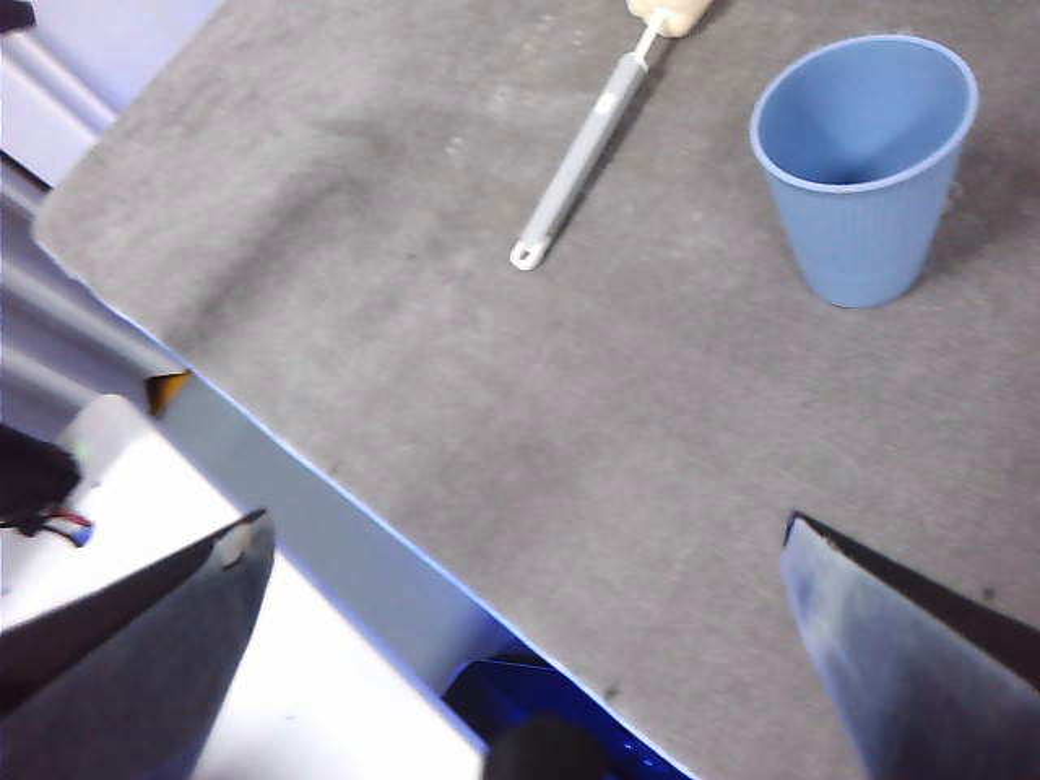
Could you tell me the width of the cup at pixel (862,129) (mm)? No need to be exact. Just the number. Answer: 83
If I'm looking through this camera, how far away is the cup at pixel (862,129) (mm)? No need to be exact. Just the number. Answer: 343
